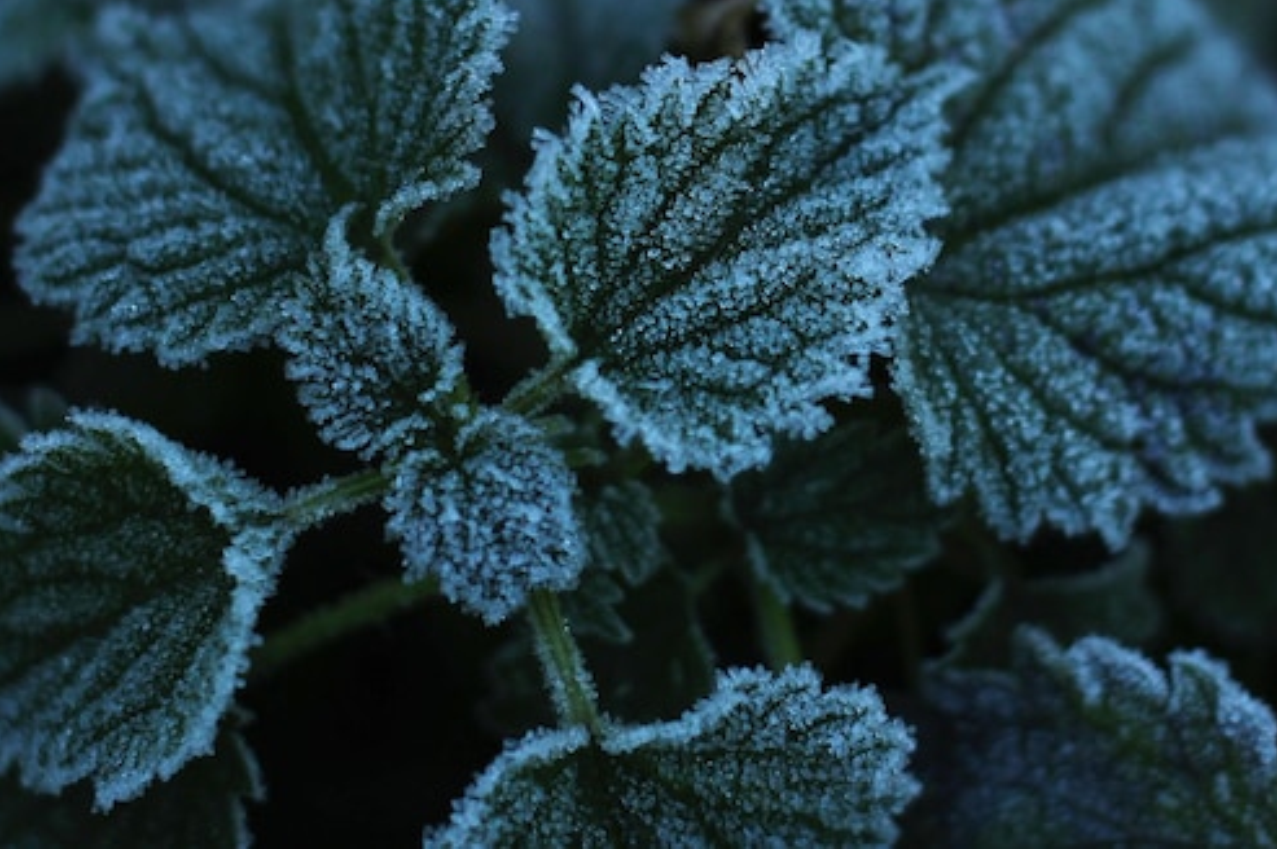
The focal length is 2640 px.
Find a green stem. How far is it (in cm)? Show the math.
Position in the image: (338, 622)
Endpoints: (247, 674), (428, 581)
Apparent size = √((428 − 247)² + (674 − 581)²) = 203 px
Real size ≈ 1.4 cm
Depth = focal length × real size ÷ apparent size = 2640 × 1.4 ÷ 203 = 18.2 cm
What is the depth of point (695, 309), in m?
0.167
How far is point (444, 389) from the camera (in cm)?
16.4
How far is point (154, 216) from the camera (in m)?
0.178
